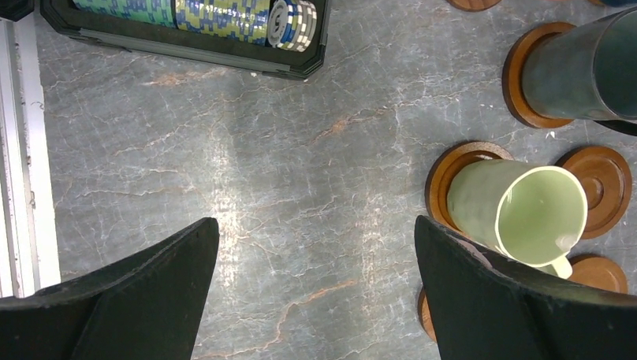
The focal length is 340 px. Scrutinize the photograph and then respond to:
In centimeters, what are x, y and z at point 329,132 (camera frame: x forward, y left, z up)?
(34.2, -1.1, 4.7)

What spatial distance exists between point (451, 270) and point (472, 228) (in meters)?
0.232

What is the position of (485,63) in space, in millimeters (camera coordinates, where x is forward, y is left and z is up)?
(356, -175, 122)

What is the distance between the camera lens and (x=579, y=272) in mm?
405

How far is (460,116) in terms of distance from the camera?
361 mm

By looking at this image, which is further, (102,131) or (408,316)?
(408,316)

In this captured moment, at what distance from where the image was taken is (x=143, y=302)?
0.280 ft

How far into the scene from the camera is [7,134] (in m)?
0.297

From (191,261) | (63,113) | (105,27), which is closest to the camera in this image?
(191,261)

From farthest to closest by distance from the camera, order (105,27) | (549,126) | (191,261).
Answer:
(549,126) > (105,27) > (191,261)

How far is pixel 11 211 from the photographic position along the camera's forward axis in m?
0.307

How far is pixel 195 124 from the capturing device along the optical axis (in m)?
0.321

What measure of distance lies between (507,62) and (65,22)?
15.66 inches

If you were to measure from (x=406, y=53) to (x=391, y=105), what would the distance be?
0.177ft

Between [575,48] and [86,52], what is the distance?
423mm

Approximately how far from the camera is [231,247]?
344 mm

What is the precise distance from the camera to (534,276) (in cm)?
8.3

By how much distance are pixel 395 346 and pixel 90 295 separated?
38.9cm

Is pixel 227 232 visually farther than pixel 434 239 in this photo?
Yes

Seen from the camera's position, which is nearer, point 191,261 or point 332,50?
point 191,261

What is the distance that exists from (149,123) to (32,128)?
0.098 metres

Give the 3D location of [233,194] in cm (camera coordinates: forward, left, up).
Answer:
(33.6, 8.3, -1.5)

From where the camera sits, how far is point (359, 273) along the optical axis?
371mm
